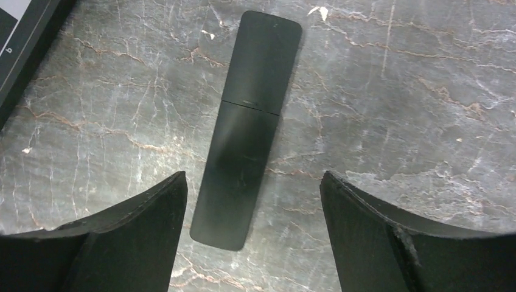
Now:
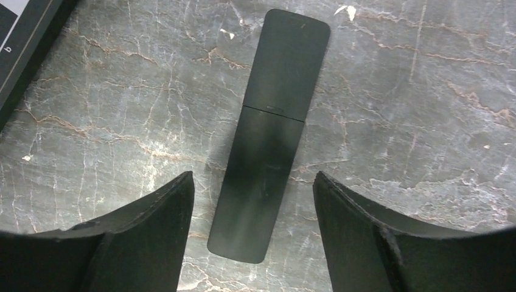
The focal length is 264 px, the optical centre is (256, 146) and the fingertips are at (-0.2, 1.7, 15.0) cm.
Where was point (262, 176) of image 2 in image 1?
[241, 167]
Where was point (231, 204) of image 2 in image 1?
[212, 195]
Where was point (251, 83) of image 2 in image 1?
[229, 79]
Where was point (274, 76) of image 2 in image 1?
[250, 73]
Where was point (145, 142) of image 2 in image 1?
[133, 136]
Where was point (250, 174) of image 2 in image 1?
[229, 165]
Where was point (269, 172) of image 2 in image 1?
[248, 164]
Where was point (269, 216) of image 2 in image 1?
[248, 206]
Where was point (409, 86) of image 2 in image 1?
[381, 81]
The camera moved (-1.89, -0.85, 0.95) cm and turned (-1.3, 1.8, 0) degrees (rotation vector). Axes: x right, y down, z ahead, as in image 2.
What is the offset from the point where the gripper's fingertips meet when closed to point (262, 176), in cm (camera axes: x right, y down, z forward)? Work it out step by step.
Same point in image 1: (241, 167)
Lens distortion: small
Without the rotation = (241, 167) rotated by (1.3, -1.8, 0) degrees = (233, 161)
Shift in x = 233 - 262 = -29 px
Pixels from centre = 233 - 256 = -23 px
Depth = (focal length * move right - pixels from centre * move ahead) / shift = (264 * (-1.89) - (-23) * 0.95) / (-29) = (-498.96 - (-21.85)) / (-29) = -477.11 / (-29) = 16.5 cm
Right of the camera = (x - centre x) * depth / focal length = (262 - 256) * 16.5 / 264 = 0.4 cm
Down from the camera = (y - centre y) * depth / focal length = (176 - 146) * 16.5 / 264 = 1.9 cm
Offset = (right, down, depth) - fingertips = (0.4, 1.9, 16.5) - (-0.2, 1.7, 15.0) = (0.6, 0.2, 1.5) cm
Between the fingers? maybe
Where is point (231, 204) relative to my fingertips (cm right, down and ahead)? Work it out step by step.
Same point in image 1: (212, 195)
Lens distortion: small
Without the rotation = (212, 195) rotated by (1.3, -1.8, 0) degrees = (204, 189)
Shift in x = 204 - 231 = -27 px
Pixels from centre = 204 - 256 = -52 px
Depth = (focal length * move right - pixels from centre * move ahead) / shift = (264 * (-1.89) - (-52) * 0.95) / (-27) = (-498.96 - (-49.4)) / (-27) = -449.56 / (-27) = 16.7 cm
Right of the camera = (x - centre x) * depth / focal length = (231 - 256) * 16.7 / 264 = -1.6 cm
Down from the camera = (y - centre y) * depth / focal length = (204 - 146) * 16.7 / 264 = 3.7 cm
Offset = (right, down, depth) - fingertips = (-1.6, 3.7, 16.7) - (-0.2, 1.7, 15.0) = (-1.4, 2.0, 1.7) cm
Between the fingers? no
